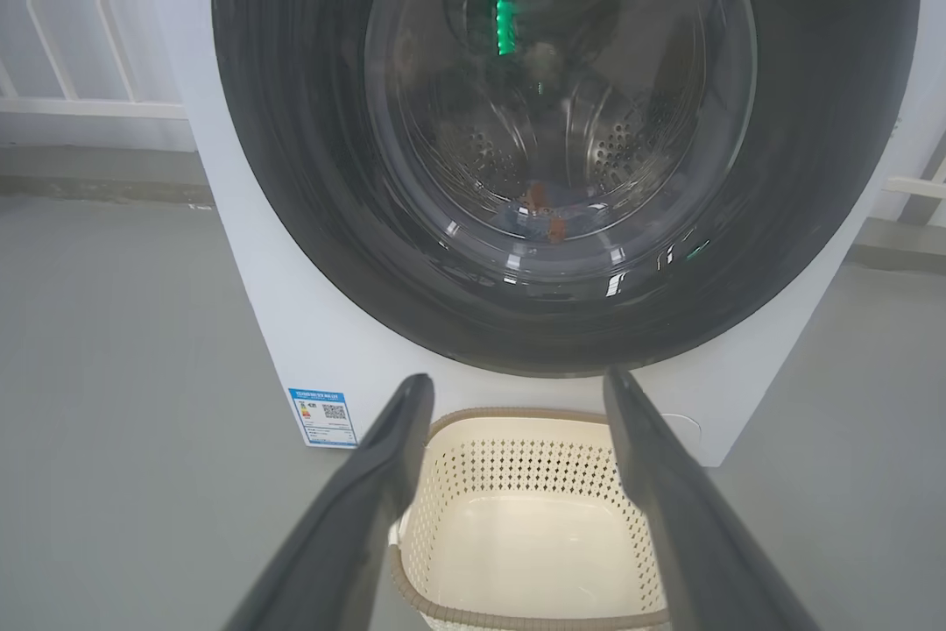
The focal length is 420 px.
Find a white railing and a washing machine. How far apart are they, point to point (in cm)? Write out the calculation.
White railing: at (85, 110), depth ≈ 95.9 cm
Washing machine: at (544, 187), depth ≈ 40.4 cm
Difference in the image plane ≈ 115.7 cm
Depth difference = 95.9 - 40.4 = 55.5 cm
Straight-line distance = √(difference in the image plane² + depth difference²) = √(115.7² + 55.5²) = 128.3 cm
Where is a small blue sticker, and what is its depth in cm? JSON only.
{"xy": [318, 406], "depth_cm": 52.4}
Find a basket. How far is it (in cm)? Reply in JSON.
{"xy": [520, 542], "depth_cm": 52.3}
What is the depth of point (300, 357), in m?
0.476
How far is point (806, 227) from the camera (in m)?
0.337
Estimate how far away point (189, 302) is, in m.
0.783
